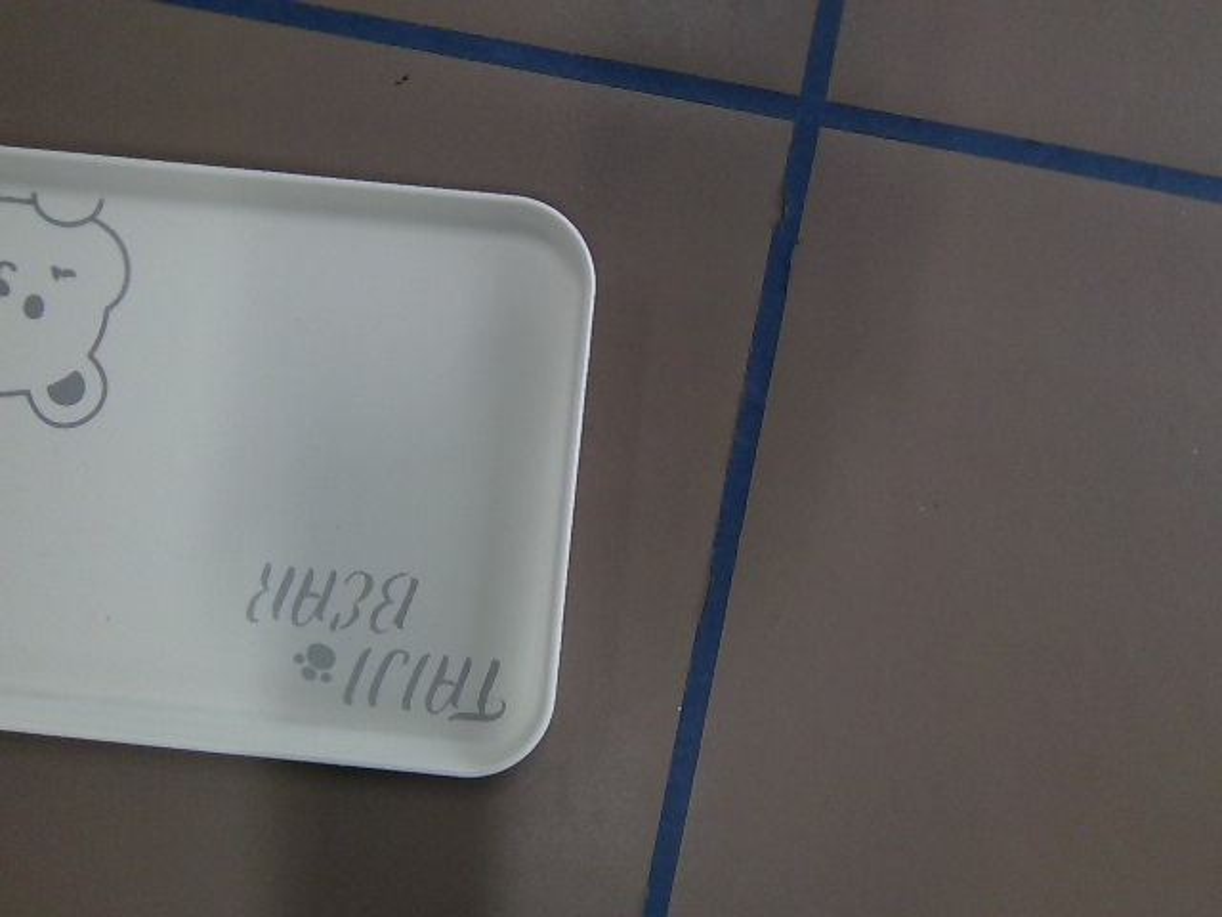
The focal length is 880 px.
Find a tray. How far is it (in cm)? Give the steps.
Pixel: (291, 392)
Edge pixels: (246, 753), (301, 177)
Apparent size = √((301 − 246)² + (753 − 177)²) = 579 px
Real size ≈ 22.5 cm
Distance = focal length × real size ÷ apparent size = 880 × 22.5 ÷ 579 = 34.2 cm
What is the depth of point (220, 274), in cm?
34.5
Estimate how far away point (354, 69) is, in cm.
34.4
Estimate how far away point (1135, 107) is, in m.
0.348
